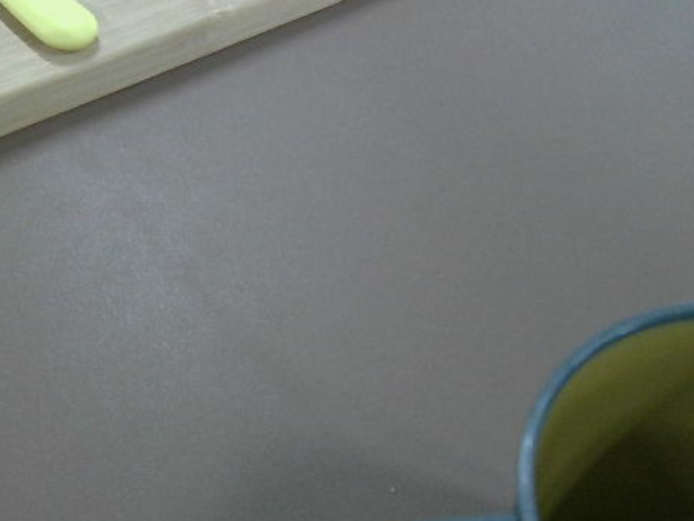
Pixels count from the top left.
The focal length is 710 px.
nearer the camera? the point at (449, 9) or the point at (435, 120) the point at (435, 120)
